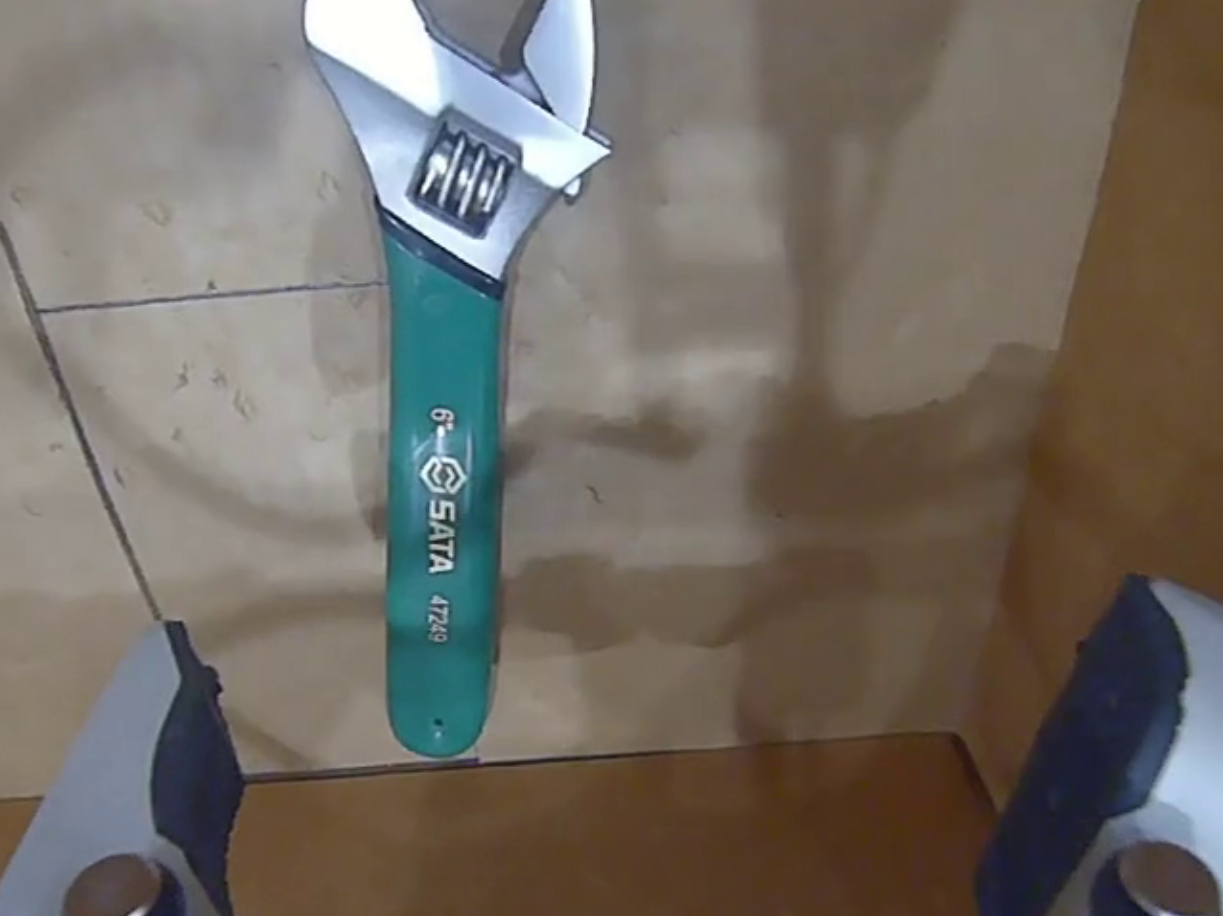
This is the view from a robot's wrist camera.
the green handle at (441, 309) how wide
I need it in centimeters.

About 2.0 cm

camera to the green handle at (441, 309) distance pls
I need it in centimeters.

About 14.6 cm

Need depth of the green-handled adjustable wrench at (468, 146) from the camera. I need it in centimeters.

About 13.2 cm

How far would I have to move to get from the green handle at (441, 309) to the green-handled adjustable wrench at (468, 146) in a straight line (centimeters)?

About 2.5 cm

